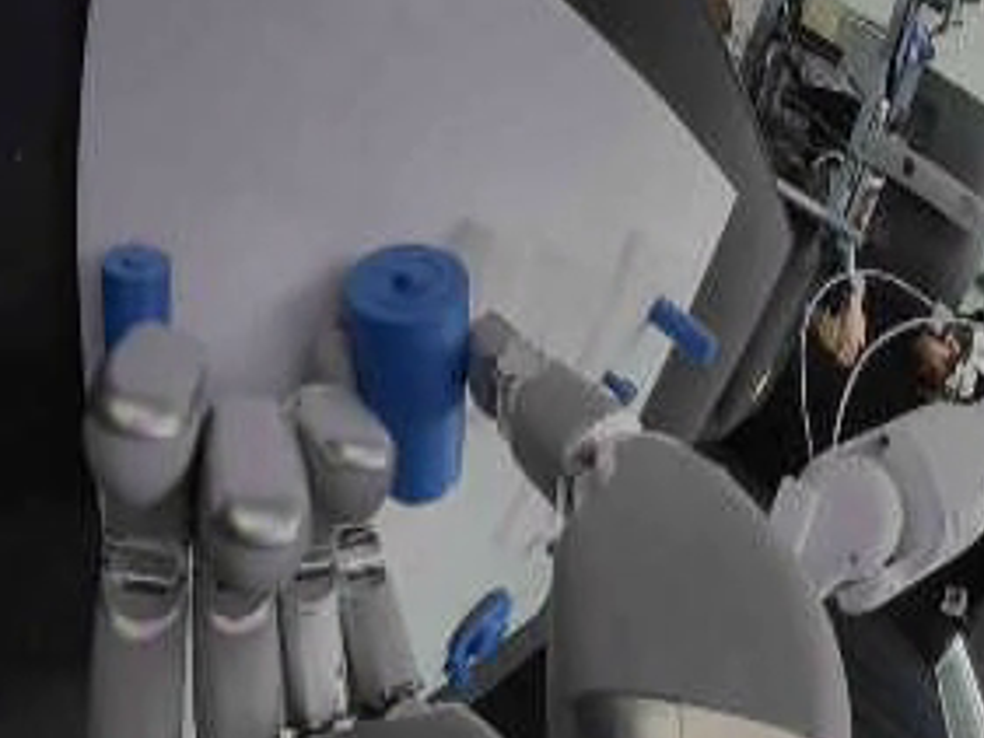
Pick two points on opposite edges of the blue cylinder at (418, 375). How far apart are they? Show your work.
Real span ≈ 3.1 cm
Edge pixels: (351, 375), (467, 375)
Span in pixels = 467 − 351 = 116 px
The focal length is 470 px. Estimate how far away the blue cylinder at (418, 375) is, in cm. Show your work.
Distance = focal length × real span / span in pixels = 470 × 3.1 / 116 = 12.6 cm
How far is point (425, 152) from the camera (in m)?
0.119
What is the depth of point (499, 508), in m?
0.256
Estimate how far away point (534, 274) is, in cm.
17.4
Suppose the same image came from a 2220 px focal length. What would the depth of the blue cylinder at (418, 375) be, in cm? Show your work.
Distance = focal length × real span / span in pixels = 2220 × 3.1 / 116 = 59.3 cm
